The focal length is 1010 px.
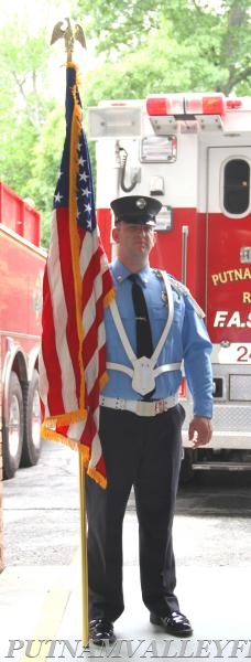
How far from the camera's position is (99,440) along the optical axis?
4.51 metres

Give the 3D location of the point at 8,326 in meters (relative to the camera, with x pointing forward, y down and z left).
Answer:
(10.76, -0.05, 1.25)

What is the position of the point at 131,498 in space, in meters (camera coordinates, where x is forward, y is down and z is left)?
(9.12, 1.51, -0.05)

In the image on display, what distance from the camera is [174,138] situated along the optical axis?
26.9ft

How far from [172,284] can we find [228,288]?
3.53m

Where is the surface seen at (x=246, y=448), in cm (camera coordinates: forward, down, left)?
(809, 94, -97)

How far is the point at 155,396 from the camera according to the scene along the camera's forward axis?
4.59m

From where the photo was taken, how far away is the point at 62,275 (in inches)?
181

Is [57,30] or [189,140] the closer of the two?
[57,30]

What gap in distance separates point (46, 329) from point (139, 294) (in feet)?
1.50

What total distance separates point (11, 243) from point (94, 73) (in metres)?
9.17

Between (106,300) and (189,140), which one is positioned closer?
(106,300)

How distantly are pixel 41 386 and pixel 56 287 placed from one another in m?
0.46

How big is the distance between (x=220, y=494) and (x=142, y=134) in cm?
340

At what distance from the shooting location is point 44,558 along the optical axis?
6.76m

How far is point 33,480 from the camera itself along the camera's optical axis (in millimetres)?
10617

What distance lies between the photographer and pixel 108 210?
835 centimetres

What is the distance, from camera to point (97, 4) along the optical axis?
1866cm

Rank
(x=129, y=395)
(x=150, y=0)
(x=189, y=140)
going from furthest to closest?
(x=150, y=0), (x=189, y=140), (x=129, y=395)

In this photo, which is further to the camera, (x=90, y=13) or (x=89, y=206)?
(x=90, y=13)

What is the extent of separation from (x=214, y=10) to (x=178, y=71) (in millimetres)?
1674

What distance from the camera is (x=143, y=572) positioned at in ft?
15.4

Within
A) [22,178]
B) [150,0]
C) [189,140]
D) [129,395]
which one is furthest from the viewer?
[22,178]
